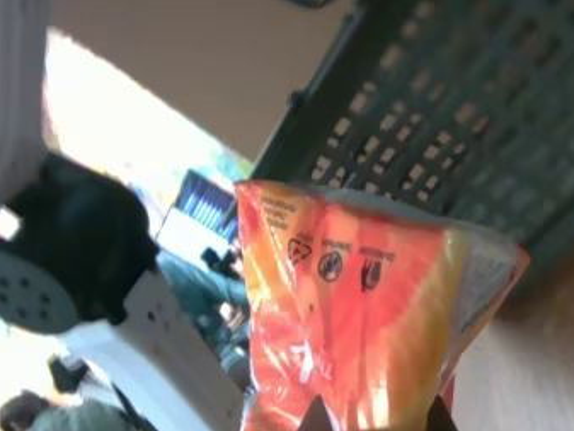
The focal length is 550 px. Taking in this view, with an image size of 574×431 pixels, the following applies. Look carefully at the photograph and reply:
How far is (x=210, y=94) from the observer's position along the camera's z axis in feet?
2.961

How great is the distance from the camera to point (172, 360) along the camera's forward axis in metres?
0.395

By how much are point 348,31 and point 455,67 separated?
3.51 inches

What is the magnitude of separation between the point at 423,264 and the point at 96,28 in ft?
2.941

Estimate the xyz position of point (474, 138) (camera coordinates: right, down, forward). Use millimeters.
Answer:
(152, -62, 431)

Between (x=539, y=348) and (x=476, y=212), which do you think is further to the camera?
(x=476, y=212)

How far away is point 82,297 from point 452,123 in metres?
0.286

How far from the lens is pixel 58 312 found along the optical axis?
349mm

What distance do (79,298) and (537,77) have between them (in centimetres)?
35.0

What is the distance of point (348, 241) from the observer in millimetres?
95

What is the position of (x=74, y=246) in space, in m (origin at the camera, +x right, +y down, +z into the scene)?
(-0.124, 0.018, 0.352)

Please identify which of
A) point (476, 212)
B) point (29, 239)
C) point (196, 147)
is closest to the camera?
point (29, 239)

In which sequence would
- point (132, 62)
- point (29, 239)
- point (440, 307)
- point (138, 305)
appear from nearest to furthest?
point (440, 307) < point (29, 239) < point (138, 305) < point (132, 62)

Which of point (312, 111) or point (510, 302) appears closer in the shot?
point (312, 111)

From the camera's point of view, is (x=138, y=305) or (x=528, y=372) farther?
(x=528, y=372)

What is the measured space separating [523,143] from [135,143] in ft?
9.064

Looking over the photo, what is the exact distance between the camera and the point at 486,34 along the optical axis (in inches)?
14.83

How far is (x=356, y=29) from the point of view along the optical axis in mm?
357

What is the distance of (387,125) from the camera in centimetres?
41.9

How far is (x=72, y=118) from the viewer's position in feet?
9.821

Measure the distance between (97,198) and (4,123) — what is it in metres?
0.079

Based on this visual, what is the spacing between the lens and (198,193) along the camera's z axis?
3.005m

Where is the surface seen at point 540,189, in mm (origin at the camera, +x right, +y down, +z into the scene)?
(224, -23, 459)
